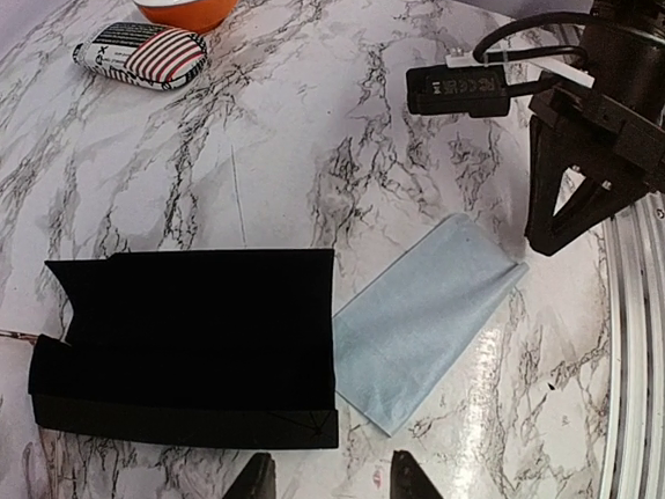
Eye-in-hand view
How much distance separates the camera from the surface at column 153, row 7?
11.4 in

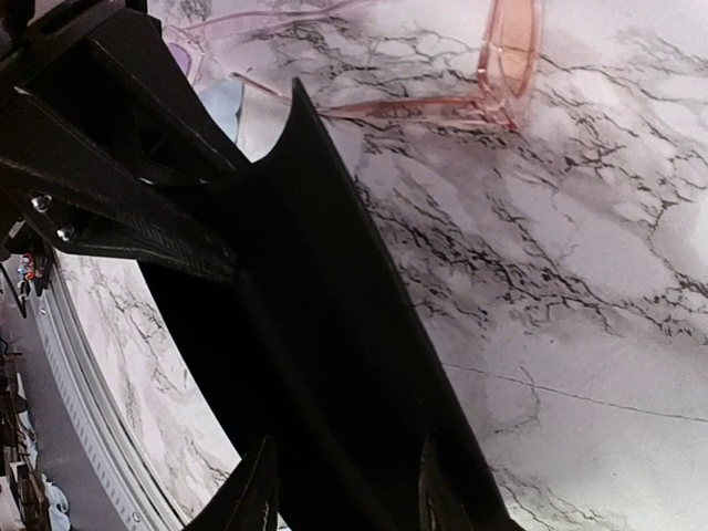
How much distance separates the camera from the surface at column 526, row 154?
5.3 in

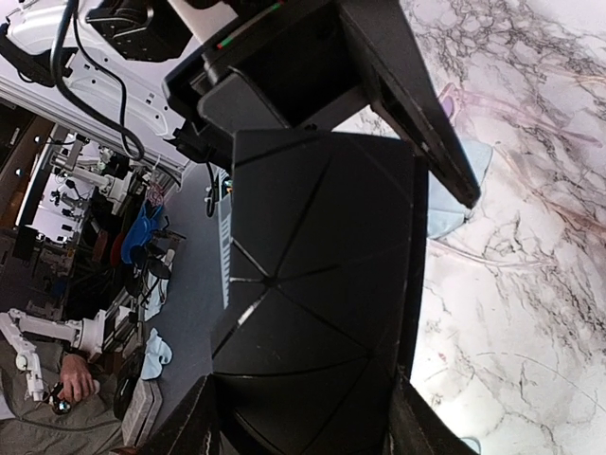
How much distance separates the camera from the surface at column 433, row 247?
10.5 in

